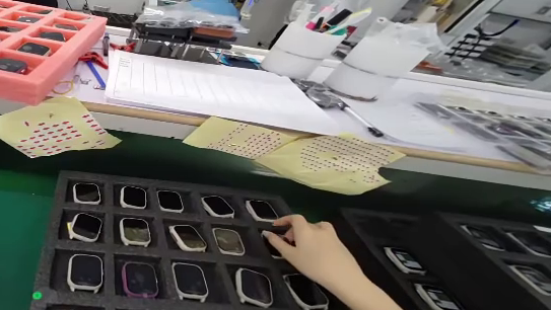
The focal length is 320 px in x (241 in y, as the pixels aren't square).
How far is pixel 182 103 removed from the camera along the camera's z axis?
404 mm

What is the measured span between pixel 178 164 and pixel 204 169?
8.1 centimetres

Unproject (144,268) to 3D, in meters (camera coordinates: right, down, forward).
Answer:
(-0.134, 0.176, 0.369)

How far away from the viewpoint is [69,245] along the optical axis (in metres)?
0.336

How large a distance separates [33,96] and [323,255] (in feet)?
1.299

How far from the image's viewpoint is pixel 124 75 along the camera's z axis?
408mm

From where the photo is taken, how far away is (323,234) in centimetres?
48.8

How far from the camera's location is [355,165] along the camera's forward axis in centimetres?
55.8

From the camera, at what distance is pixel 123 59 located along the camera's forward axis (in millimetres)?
455

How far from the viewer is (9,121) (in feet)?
1.015

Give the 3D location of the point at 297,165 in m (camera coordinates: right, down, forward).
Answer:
(0.027, 0.018, 0.530)

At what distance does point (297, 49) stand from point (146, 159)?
455 mm

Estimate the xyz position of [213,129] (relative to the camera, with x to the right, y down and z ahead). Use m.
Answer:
(-0.064, -0.040, 0.418)

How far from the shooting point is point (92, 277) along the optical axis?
0.321 meters

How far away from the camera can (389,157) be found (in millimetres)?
557
